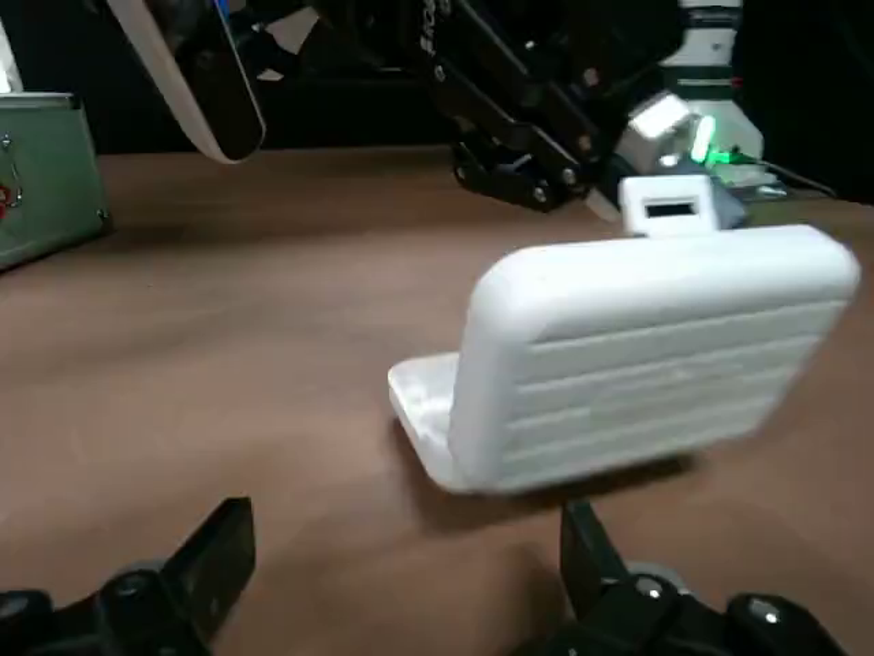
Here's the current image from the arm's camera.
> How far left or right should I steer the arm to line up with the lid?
Probably 6.2 centimetres to the right.
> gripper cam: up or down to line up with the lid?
Up, in the image.
